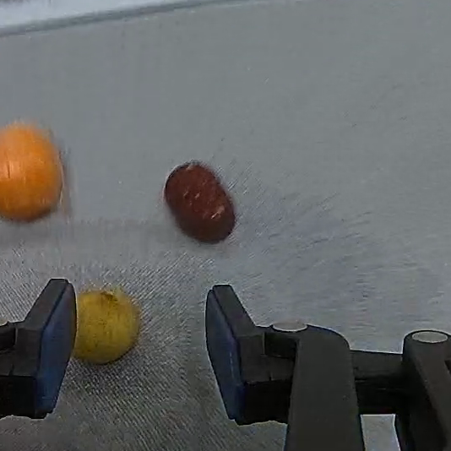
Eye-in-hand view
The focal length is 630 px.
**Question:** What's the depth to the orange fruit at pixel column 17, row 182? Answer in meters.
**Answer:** Maybe 0.248 m.

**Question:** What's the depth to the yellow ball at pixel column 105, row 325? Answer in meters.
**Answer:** Maybe 0.204 m.

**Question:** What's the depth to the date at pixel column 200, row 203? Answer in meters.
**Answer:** Maybe 0.230 m.

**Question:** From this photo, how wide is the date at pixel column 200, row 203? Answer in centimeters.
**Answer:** I'd estimate 2.3 cm.

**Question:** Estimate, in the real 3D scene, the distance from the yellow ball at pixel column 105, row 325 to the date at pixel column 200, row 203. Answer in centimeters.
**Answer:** They're about 5.7 cm apart.

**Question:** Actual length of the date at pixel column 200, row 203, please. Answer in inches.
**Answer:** Probably 1.3 in.

